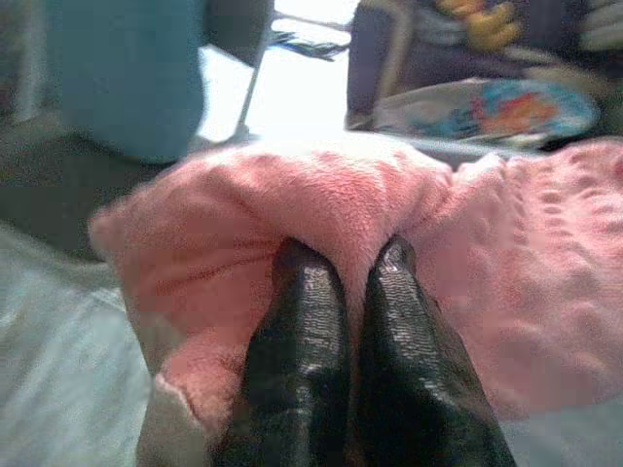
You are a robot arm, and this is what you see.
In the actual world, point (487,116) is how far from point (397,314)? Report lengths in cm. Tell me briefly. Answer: Straight-line distance, point (487,116) to point (397,314): 142.9 cm.
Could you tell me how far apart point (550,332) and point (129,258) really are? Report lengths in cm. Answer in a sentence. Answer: The 3D distance between point (550,332) and point (129,258) comes to 12.8 cm.
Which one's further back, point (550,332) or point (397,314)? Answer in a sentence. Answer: Comparing point (397,314) and point (550,332), the more distant object is point (550,332).
